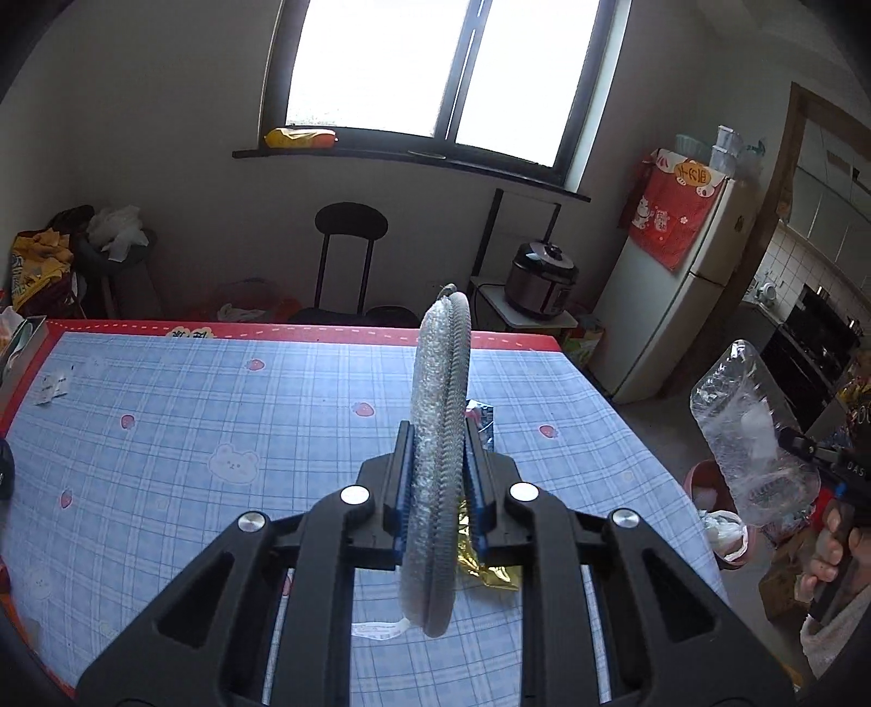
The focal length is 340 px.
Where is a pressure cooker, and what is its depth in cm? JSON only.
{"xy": [542, 280], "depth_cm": 123.6}
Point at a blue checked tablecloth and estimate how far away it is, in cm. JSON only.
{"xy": [218, 414], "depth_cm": 37.3}
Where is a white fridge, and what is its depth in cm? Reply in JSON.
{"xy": [670, 294], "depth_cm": 131.7}
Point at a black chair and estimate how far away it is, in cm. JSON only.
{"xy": [352, 221], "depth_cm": 102.5}
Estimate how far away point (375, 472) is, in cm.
9.4
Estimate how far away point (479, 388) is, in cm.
52.4
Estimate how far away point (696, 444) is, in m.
1.59
